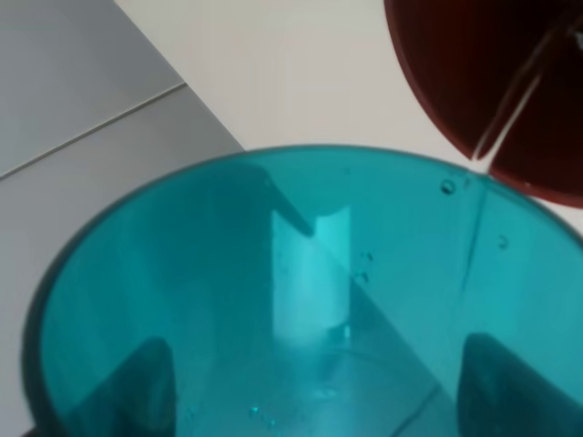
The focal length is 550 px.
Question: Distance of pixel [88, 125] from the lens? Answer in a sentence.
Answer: Seen from the camera, pixel [88, 125] lies at a depth of 54.2cm.

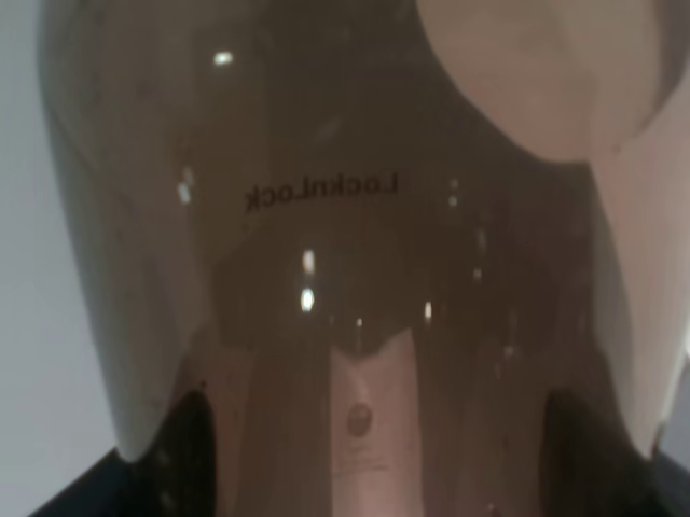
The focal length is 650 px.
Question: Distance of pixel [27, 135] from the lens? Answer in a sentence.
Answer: Seen from the camera, pixel [27, 135] lies at a depth of 28.7cm.

